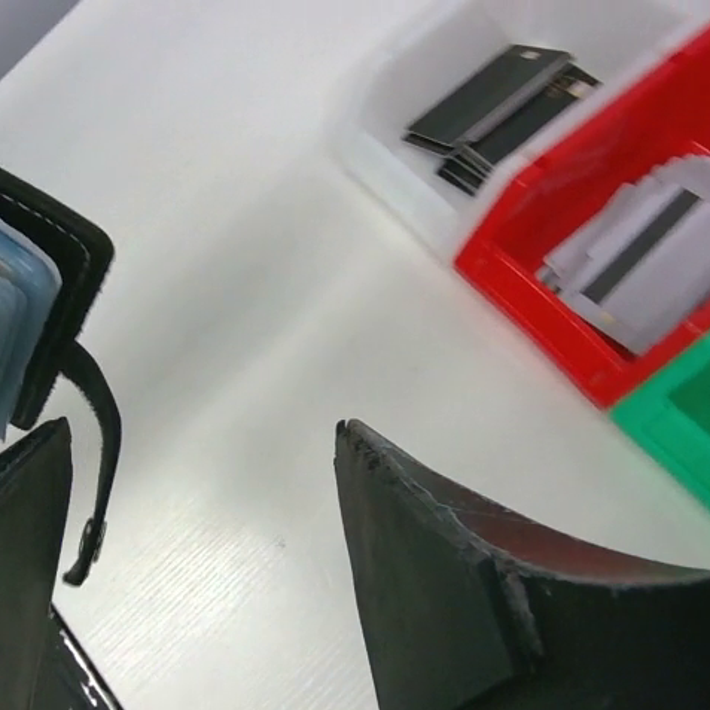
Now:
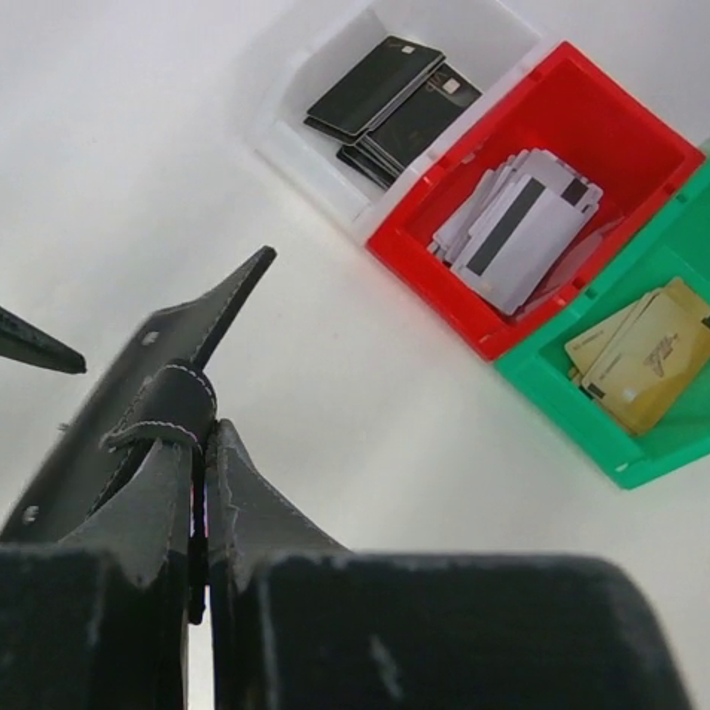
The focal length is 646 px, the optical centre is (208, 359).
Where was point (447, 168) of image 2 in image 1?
[548, 171]
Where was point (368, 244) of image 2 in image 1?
[455, 264]
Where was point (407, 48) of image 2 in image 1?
[529, 53]
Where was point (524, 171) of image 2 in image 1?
[671, 181]
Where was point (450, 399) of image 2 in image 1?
[553, 456]
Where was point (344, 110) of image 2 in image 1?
[446, 122]
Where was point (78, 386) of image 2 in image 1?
[134, 400]
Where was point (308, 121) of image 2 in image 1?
[409, 138]
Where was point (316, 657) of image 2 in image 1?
on the gripper
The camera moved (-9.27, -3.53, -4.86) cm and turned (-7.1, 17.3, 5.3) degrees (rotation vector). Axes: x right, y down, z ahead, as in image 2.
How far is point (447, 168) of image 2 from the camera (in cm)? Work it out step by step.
Match in image 1: (548, 171)
Lens distortion: small
Corrected for the turn = (548, 171) rotated by (7.1, -17.3, -5.3) degrees = (316, 83)
Parallax in x = 316 - 447 = -131 px
Pixels from centre = 316 - 208 = 108 px
Depth = (focal length × move right - pixels from centre × move ahead) / parallax = (646 × (-9.27) - 108 × (-4.86)) / (-131) = (-5988.42 - (-524.88)) / (-131) = -5463.54 / (-131) = 41.7 cm
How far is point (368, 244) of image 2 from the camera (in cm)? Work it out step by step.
Match in image 1: (455, 264)
Lens distortion: small
Corrected for the turn = (455, 264) rotated by (7.1, -17.3, -5.3) degrees = (240, 176)
Parallax in x = 240 - 368 = -128 px
Pixels from centre = 240 - 208 = 32 px
Depth = (focal length × move right - pixels from centre × move ahead) / parallax = (646 × (-9.27) - 32 × (-4.86)) / (-128) = (-5988.42 - (-155.52)) / (-128) = -5832.9 / (-128) = 45.6 cm
